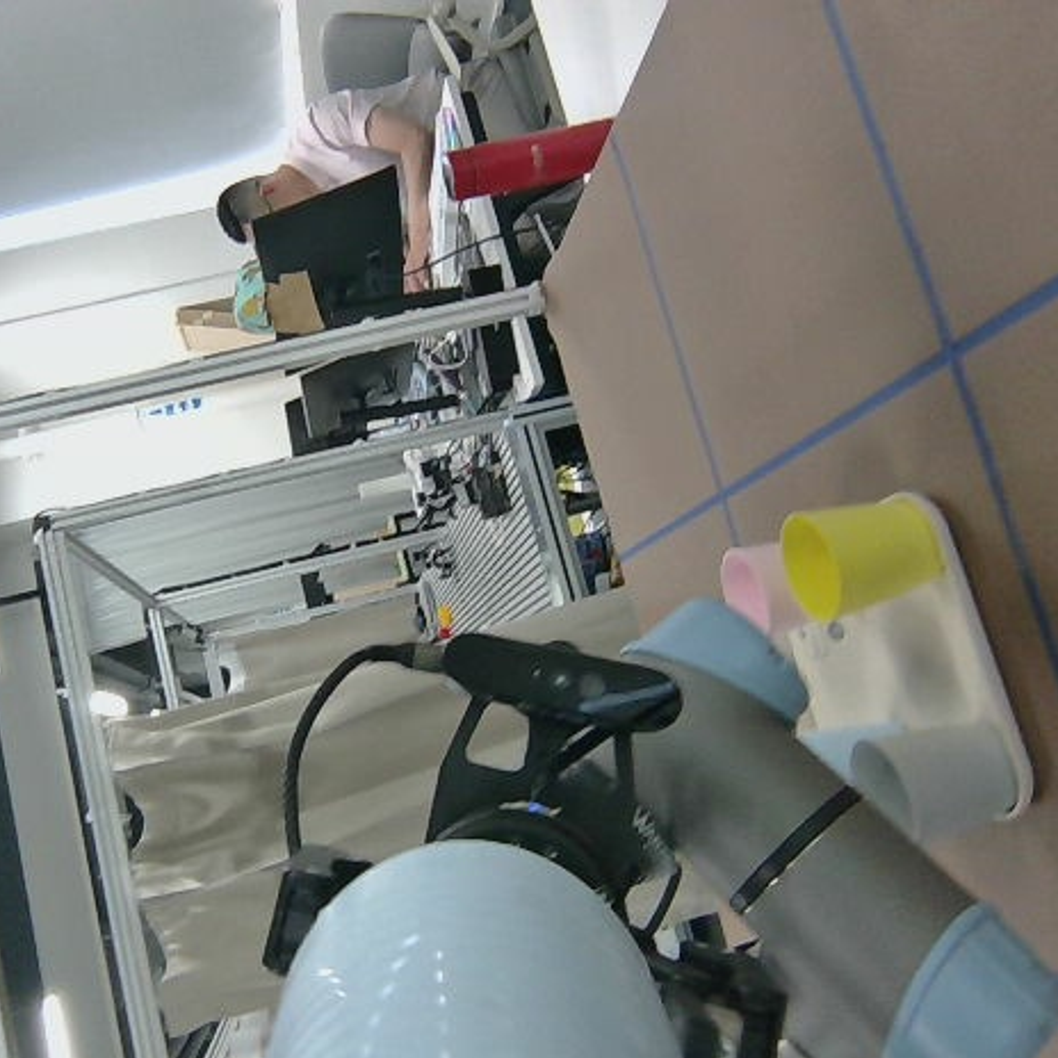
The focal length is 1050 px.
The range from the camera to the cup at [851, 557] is 67.9 centimetres.
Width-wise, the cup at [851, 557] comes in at 6.6 centimetres.
